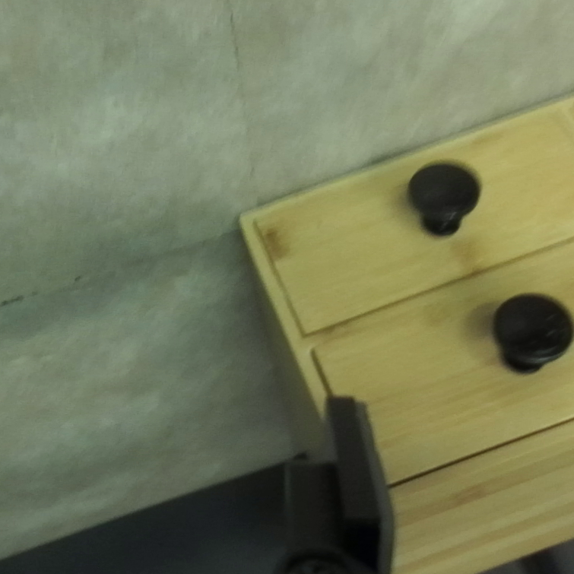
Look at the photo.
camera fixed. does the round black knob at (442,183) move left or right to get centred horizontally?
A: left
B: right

A

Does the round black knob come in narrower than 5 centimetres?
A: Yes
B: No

A

